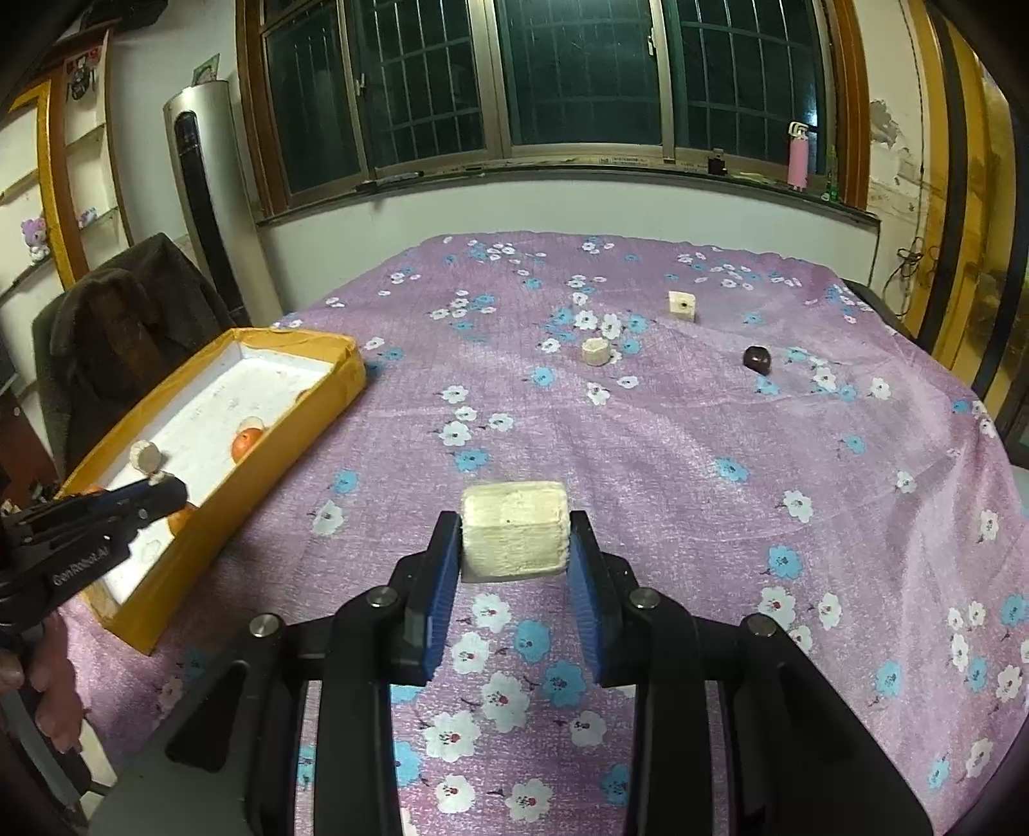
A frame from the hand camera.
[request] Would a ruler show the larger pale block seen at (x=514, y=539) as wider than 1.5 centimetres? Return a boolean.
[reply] True
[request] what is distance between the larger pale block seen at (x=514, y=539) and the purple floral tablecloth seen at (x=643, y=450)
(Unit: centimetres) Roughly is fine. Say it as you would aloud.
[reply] Seventeen centimetres.
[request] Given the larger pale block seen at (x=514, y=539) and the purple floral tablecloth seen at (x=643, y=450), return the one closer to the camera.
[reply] The larger pale block.
